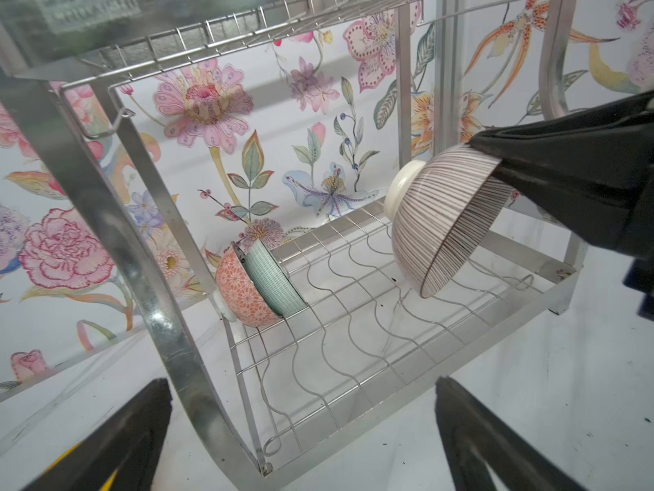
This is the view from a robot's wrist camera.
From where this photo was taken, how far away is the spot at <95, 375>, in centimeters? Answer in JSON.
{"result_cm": 40.5}
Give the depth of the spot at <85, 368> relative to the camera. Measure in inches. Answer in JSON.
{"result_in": 16.5}
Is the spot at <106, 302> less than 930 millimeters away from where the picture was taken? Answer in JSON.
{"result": true}
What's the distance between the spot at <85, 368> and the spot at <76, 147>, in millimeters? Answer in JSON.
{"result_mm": 460}
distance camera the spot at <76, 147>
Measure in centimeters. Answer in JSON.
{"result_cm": 12.8}
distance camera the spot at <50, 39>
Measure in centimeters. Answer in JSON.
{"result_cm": 8.1}
